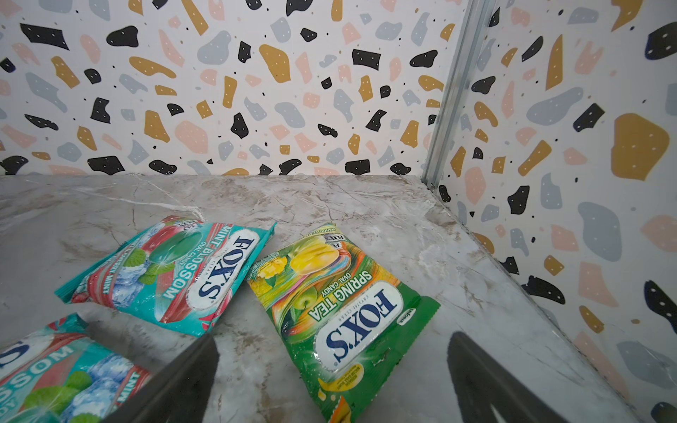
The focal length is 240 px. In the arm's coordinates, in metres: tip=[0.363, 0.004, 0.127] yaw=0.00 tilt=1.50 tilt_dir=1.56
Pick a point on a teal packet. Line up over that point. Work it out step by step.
Teal packet: pixel (170, 278)
Going straight down, the gripper lands: below the image
Offset right in the image ≈ -0.141 m
Offset up in the image ≈ 0.102 m
Image right, in the arm's axes = (cos(yaw), sin(yaw)) = (cos(0.00), sin(0.00)) = (1.000, 0.000)
Image up, in the arm's axes = (-sin(yaw), cos(yaw)) = (0.000, 1.000)
Move = offset right × image right + offset up × image up = -0.141 × (1.000, 0.000) + 0.102 × (0.000, 1.000) = (-0.141, 0.102) m
New position = tip + move = (0.363, 0.004) + (-0.141, 0.102) = (0.222, 0.106) m
Distance to move = √((-0.141)² + 0.102²) = 0.174 m
Lined up before moving (within 0.02 m)? 0.174 ≥ 0.02, so no
